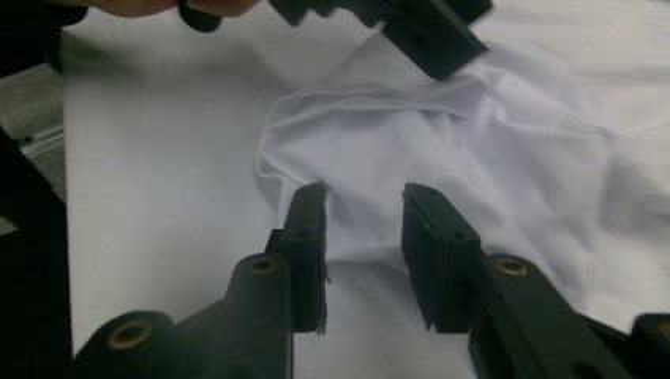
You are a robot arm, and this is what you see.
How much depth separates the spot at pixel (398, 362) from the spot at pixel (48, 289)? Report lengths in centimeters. About 8.6 centimeters
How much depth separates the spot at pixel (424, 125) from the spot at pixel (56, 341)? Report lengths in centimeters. About 4.3 centimeters
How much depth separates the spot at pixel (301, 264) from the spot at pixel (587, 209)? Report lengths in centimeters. About 4.7 centimeters
